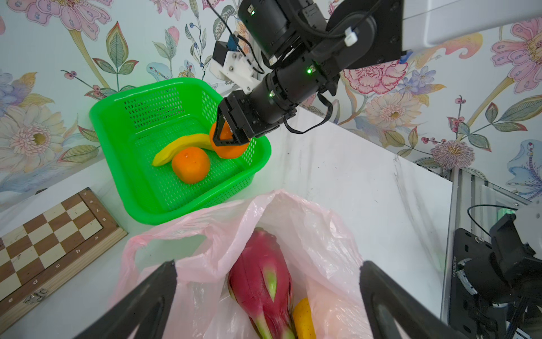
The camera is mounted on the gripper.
When laying out callouts, which side of the orange at [190, 164], left or right, is nearer the gripper? Answer: Right
In a depth map coloured red for near and blue for far, would the orange at [190, 164] be bluer than the dragon fruit at [258, 278]? Answer: Yes
If detections are sorted by top-left-origin y in ascending order, which comes first, the orange at [190, 164] or the dragon fruit at [258, 278]? Answer: The orange
If the dragon fruit at [258, 278] and the orange at [190, 164] were lined up directly in front of the lens without changing how far each is from it, which would stay fully visible, the dragon fruit at [258, 278] or the orange at [190, 164]? Answer: The dragon fruit
